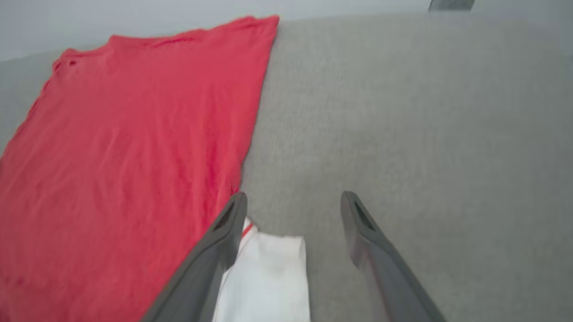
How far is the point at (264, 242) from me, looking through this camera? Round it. About 18 centimetres
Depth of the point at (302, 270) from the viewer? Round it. About 16 centimetres
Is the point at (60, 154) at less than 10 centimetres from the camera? No
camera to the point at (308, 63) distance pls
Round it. About 23 centimetres
